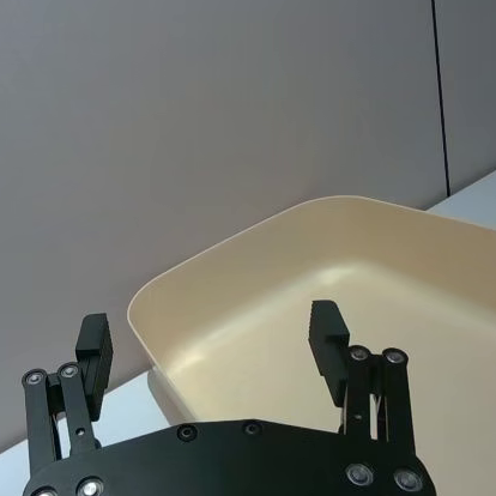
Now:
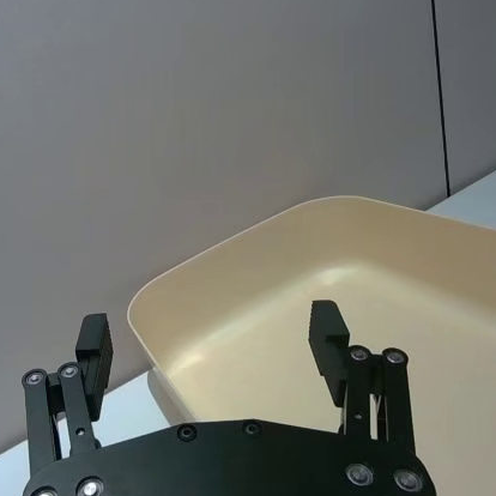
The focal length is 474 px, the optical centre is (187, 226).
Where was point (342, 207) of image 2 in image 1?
[342, 207]
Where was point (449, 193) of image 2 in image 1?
[449, 193]
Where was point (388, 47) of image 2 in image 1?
[389, 47]
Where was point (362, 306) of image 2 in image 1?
[362, 305]
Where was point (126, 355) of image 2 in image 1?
[126, 354]
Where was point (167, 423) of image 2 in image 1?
[167, 423]
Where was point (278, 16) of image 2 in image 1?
[279, 15]
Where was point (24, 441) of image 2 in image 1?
[24, 441]
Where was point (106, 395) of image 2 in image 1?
[106, 395]
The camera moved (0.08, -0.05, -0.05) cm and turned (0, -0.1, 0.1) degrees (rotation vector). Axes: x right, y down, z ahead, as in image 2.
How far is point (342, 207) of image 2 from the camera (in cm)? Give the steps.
In image 1: (342, 207)
Lens distortion: small
Without the rotation = (342, 207) rotated by (0, 0.1, -0.1) degrees = (343, 207)
Shift in x = 343 - 342 = 1 px, too small to triangulate
Estimated depth ≈ 45.2 cm
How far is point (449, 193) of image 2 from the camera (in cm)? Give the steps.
In image 1: (449, 193)
Lens distortion: small
Without the rotation = (449, 193) rotated by (0, 0.1, -0.1) degrees = (450, 193)
Shift in x = 450 - 449 = 1 px, too small to triangulate
Estimated depth ≈ 56.3 cm
